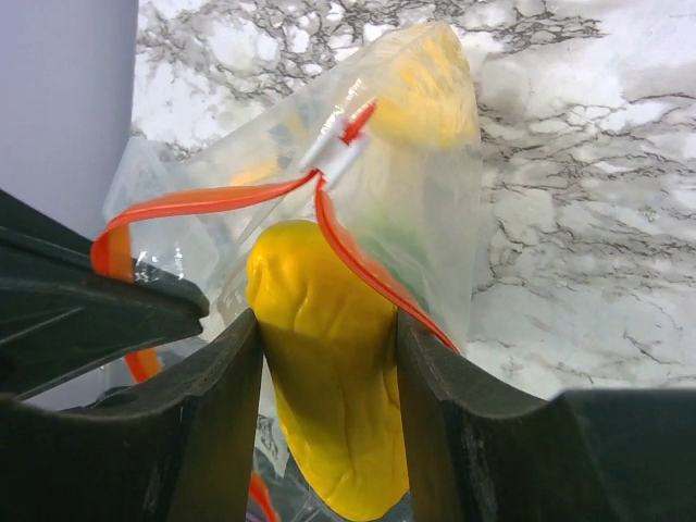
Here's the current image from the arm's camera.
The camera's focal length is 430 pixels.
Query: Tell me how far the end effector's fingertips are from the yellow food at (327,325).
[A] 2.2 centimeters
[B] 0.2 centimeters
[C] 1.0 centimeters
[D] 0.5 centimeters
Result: [A]
